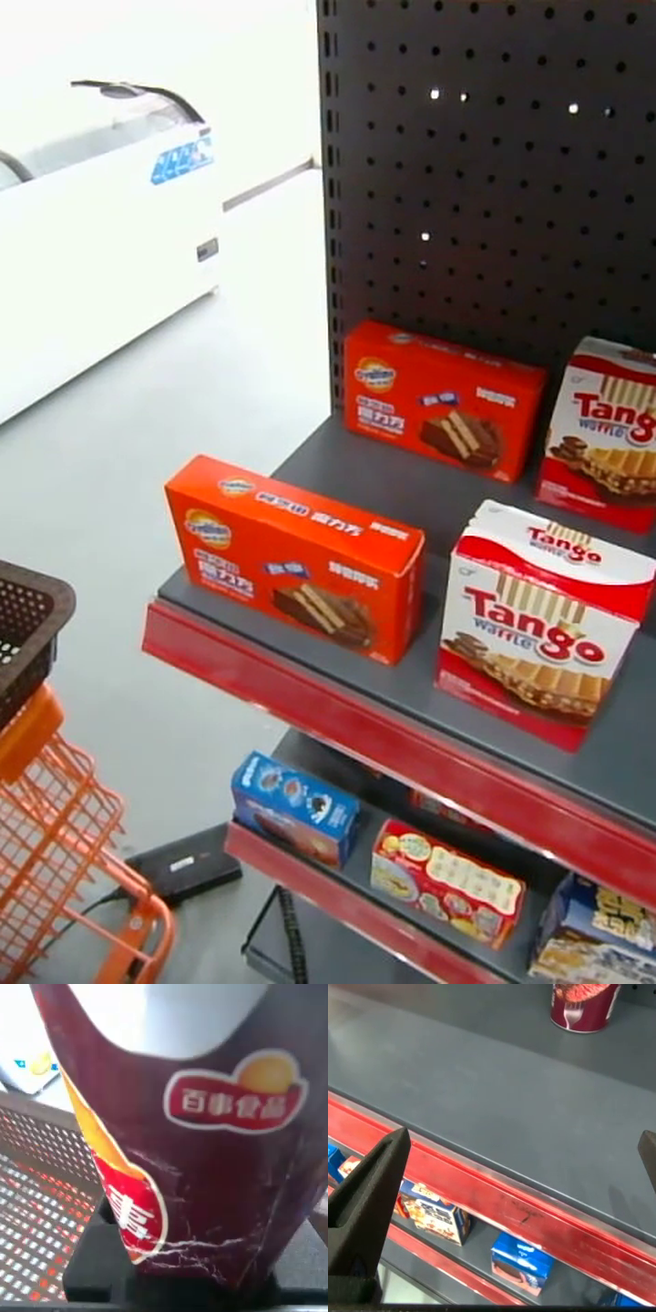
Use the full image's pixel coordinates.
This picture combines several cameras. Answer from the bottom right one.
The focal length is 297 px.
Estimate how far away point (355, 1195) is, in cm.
8.7
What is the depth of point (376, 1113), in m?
0.279
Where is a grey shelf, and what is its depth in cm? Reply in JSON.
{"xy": [516, 1102], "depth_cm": 28.8}
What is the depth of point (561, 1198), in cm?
23.3
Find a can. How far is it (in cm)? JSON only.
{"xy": [585, 1005], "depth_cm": 32.4}
